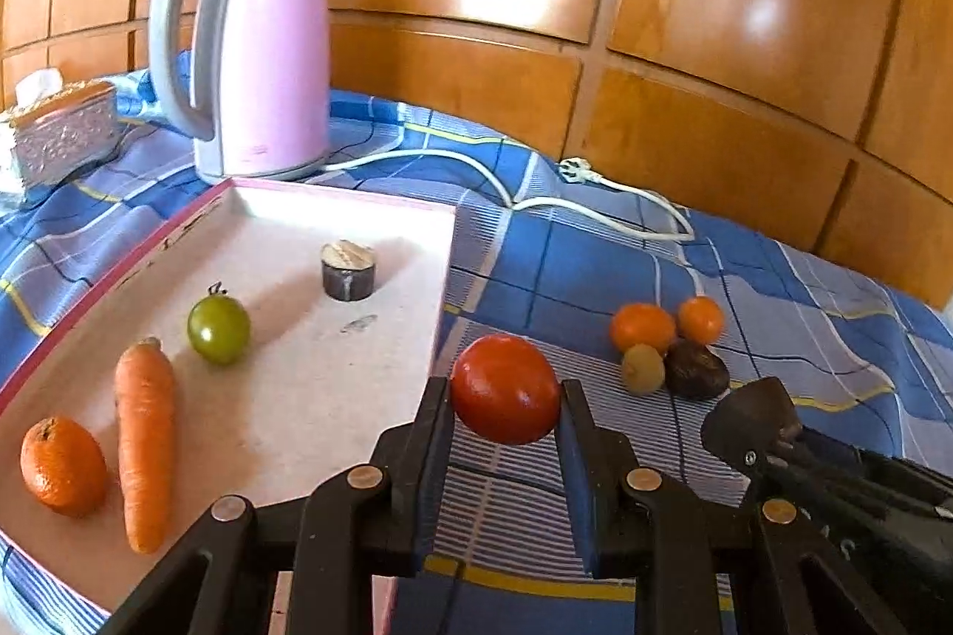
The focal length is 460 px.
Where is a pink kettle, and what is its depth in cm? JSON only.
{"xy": [247, 49], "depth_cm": 30.5}
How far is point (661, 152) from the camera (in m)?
0.529
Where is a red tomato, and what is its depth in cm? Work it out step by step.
Pixel: (504, 389)
Endpoints: (450, 389), (560, 389)
Apparent size = 560 - 450 = 110 px
True size: about 2.8 cm
Depth = focal length * true size / apparent size = 460 * 2.8 / 110 = 11.7 cm
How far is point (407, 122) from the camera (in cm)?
52.9
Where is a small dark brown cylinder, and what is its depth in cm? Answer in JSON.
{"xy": [349, 269], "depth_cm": 24.6}
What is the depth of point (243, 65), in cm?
31.0
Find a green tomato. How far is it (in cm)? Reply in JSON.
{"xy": [218, 330], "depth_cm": 18.1}
